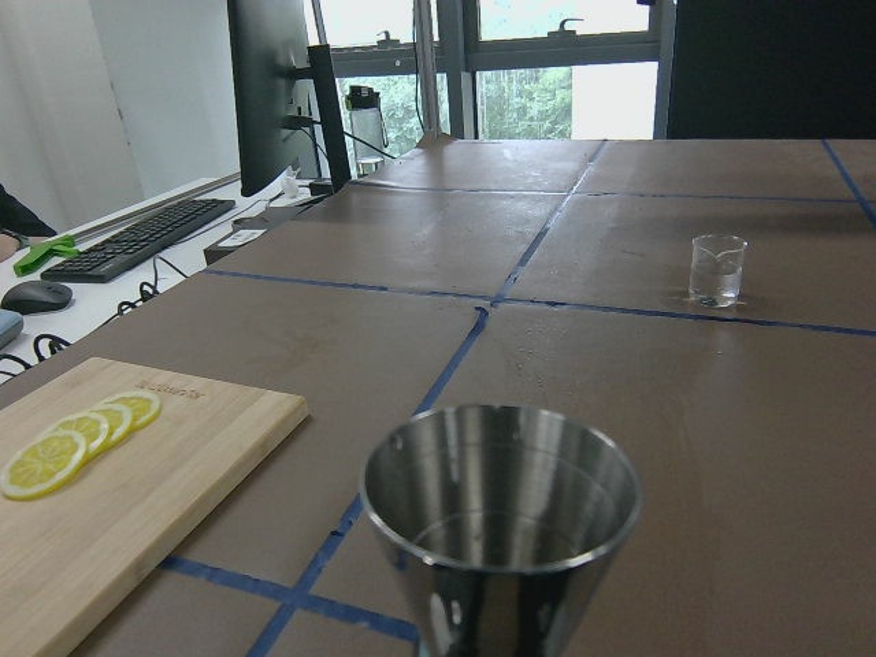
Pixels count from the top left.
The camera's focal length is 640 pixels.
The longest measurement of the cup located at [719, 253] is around 0.072 m.
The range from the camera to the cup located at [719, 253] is 0.609 m.
